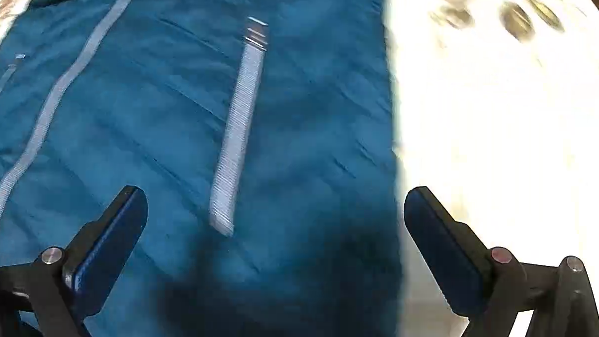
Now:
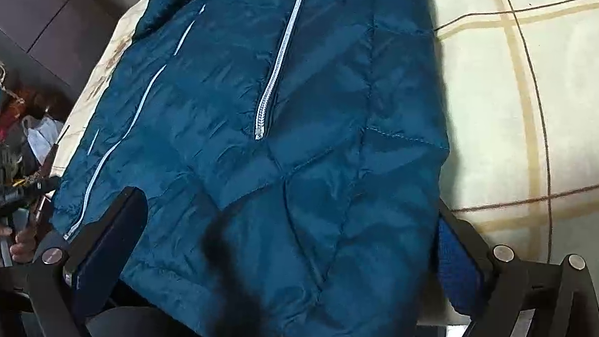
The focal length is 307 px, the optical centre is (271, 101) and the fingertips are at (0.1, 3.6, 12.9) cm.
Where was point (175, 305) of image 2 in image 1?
out of view
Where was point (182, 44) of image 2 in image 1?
[98, 50]
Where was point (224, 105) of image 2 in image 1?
[167, 173]
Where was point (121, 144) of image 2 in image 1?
[25, 175]
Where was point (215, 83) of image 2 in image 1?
[151, 136]
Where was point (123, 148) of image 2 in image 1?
[29, 183]
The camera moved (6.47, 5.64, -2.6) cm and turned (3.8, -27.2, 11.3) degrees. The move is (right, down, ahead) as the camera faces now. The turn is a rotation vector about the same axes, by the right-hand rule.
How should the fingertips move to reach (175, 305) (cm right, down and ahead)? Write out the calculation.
Same point in image 1: out of view, so can't triangulate
Depth ≈ 11.7 cm
Right of the camera ≈ -4.5 cm
Down from the camera ≈ 9.6 cm
Offset = (right, down, depth) - fingertips = (-4.5, 9.6, 11.7) - (0.1, 3.6, 12.9) = (-4.6, 6.0, -1.2) cm
Would the fingertips close on that exact spot? no
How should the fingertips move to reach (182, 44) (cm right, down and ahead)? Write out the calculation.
Same point in image 1: (98, 50)
Lens distortion: too large to triangulate
Depth ≈ 32.7 cm
Right of the camera ≈ -9.9 cm
Down from the camera ≈ -6.4 cm
Offset = (right, down, depth) - fingertips = (-9.9, -6.4, 32.7) - (0.1, 3.6, 12.9) = (-10.0, -10.0, 19.8) cm
Would the fingertips close on that exact spot? no
